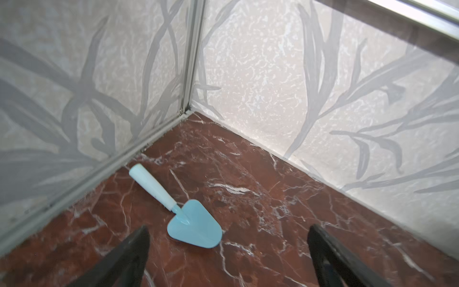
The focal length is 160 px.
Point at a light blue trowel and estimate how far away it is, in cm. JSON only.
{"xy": [193, 228], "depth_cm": 28.0}
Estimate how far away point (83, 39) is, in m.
0.243
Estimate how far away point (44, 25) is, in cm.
20.1
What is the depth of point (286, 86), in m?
0.444
